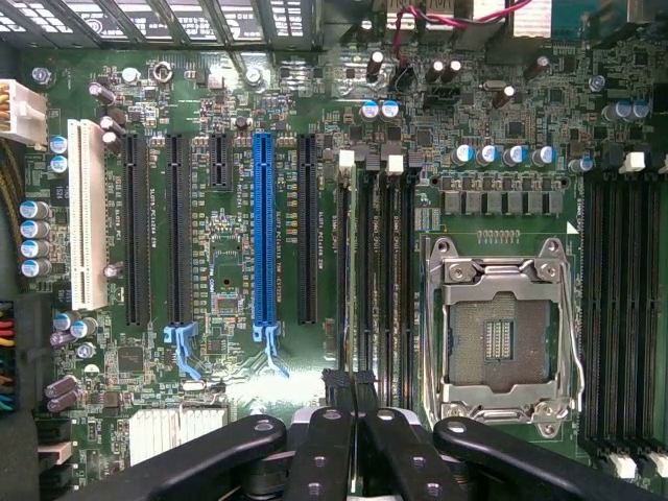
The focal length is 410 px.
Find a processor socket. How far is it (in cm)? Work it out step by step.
Pixel: (497, 336)
Edge pixels: (501, 422), (502, 256)
Apparent span = √((502 - 501)² + (422 - 256)²) = 166 px
Real span ≈ 8.4 cm
Depth = focal length · real span / apparent span = 410 · 8.4 / 166 = 20.7 cm
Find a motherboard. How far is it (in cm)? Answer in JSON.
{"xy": [265, 227], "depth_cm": 19.6}
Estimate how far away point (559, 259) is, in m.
0.205
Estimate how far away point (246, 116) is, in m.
0.200
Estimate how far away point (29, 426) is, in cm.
17.4
